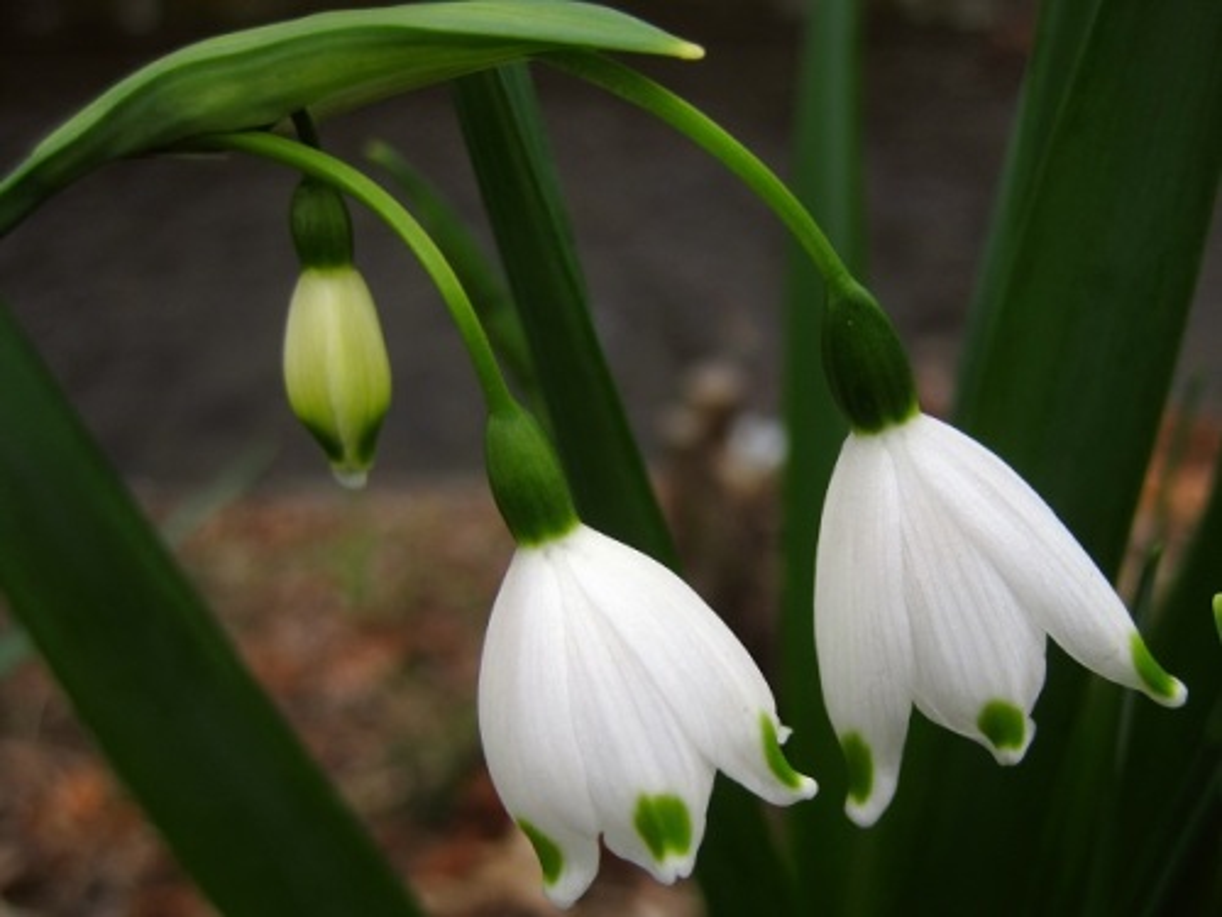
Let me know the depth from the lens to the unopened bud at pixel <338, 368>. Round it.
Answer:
Approx. 5 inches.
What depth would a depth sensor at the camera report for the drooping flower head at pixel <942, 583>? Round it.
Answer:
Approx. 5 inches.
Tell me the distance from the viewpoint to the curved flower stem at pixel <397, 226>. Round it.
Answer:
Approx. 5 inches.
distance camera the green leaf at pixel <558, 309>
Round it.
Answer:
Approx. 5 inches.
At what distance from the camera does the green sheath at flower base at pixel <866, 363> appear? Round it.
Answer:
Approx. 5 inches.
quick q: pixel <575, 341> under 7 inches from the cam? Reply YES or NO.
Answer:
YES.
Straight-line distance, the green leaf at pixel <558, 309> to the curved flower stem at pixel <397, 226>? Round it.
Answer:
Approx. 1 inch.
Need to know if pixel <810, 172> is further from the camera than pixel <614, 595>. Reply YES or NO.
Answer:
YES.
